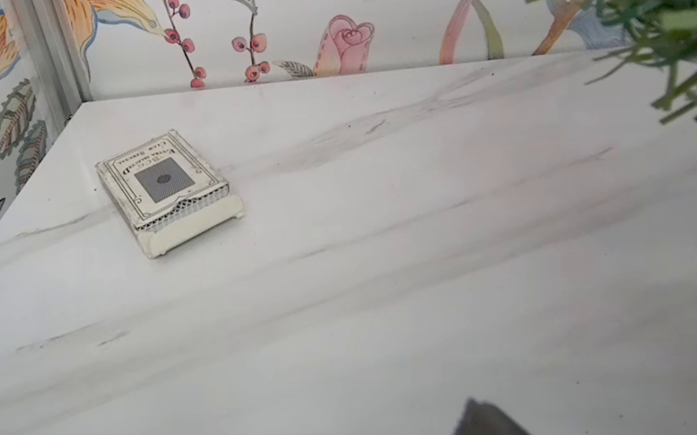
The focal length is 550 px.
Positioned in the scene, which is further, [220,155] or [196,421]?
[220,155]

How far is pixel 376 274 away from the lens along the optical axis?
0.30 m

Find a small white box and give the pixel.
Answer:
(171,195)

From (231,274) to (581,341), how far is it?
0.516 ft

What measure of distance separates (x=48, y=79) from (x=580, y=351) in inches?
18.38

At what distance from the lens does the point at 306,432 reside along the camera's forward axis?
0.24 m

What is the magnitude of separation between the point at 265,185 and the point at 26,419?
0.18 metres

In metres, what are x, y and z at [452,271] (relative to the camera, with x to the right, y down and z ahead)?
(0.046, 0.022, 0.299)

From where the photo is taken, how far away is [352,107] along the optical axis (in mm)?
420

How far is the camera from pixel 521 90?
42.2 cm

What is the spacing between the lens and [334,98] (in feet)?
1.42

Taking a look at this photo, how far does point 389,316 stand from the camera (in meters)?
0.28

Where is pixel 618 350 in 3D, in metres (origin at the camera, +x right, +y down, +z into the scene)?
(0.101, 0.046, 0.267)

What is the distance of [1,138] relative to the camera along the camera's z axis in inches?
16.84

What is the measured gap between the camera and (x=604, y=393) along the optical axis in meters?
0.25

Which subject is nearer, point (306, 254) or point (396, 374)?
point (396, 374)

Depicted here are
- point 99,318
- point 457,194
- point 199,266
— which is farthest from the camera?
point 457,194

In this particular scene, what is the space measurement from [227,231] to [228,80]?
9.12 inches
